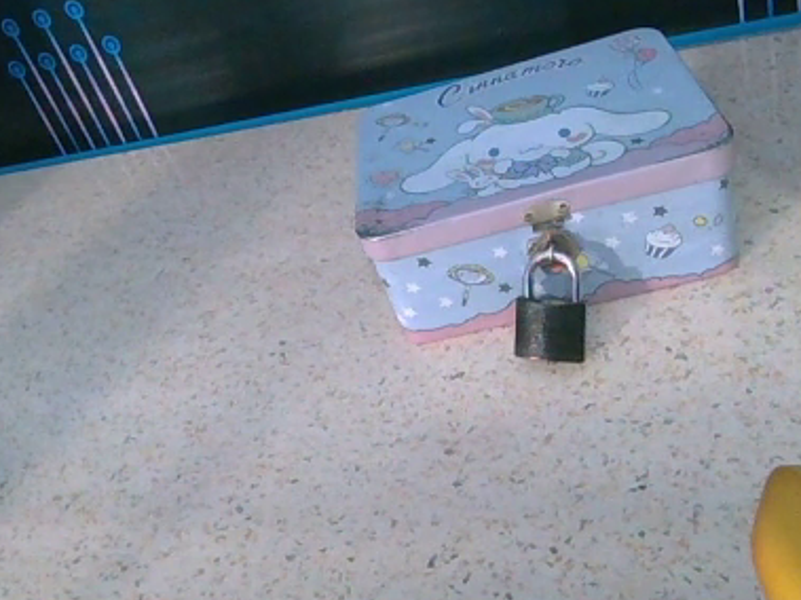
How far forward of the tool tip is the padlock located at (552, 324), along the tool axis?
246 millimeters
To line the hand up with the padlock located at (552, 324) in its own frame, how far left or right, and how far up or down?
right by 100 millimeters; down by 143 millimeters
